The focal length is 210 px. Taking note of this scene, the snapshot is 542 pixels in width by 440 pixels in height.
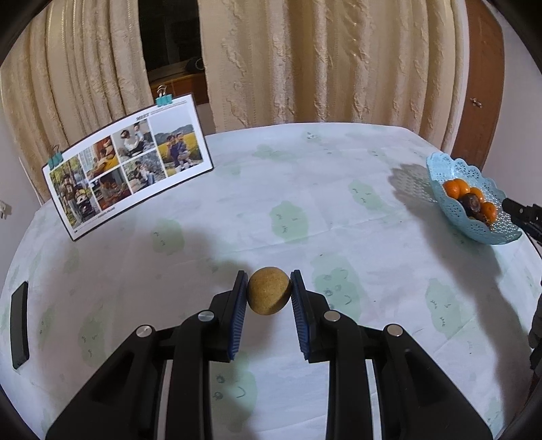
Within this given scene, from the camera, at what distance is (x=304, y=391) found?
0.118 metres

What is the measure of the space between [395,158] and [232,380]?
452 millimetres

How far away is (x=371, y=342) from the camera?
6.3 cm

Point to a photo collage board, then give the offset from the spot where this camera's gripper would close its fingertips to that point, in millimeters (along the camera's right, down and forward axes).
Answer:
[127,168], offset (-224, -123, 137)

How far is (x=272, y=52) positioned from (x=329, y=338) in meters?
0.617

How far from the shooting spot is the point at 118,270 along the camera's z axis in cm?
20.3

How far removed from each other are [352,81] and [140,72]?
676 mm

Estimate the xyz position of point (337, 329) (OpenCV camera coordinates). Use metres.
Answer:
(0.025, 0.039, 0.067)

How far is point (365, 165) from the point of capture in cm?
33.7

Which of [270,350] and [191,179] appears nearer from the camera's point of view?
[270,350]

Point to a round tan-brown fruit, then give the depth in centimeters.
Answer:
[268, 295], 10.6 centimeters

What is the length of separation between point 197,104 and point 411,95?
0.874 m

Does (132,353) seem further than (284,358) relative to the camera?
No

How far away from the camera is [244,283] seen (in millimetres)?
108

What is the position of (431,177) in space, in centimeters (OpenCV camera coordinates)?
(23.0, -6.6, 22.4)

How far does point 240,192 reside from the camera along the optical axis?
29.6 centimetres

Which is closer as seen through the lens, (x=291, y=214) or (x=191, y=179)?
(x=291, y=214)

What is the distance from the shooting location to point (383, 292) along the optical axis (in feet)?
0.563

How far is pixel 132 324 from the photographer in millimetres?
156
